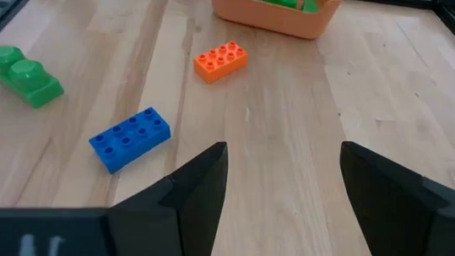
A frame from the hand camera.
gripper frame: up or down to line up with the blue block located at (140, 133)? down
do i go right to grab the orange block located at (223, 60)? no
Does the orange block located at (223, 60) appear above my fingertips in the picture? yes
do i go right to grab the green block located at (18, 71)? no
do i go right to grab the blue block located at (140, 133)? no
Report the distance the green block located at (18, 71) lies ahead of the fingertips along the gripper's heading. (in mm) 154 millimeters
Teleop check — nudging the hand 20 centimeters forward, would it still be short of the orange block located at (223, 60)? yes
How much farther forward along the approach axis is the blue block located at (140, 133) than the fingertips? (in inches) 5.2 inches
